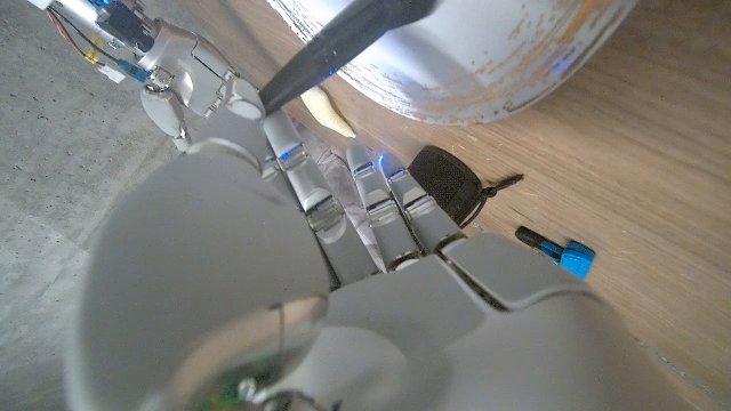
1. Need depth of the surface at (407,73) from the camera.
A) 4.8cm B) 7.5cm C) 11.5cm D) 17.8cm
D)
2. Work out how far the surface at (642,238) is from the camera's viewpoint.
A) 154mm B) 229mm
A)
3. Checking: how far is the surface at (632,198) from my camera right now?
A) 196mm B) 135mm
B)
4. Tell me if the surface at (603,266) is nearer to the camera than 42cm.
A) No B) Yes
B)
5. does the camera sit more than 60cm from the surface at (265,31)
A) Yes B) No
B)
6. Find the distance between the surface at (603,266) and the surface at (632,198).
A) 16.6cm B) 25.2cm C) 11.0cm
C)
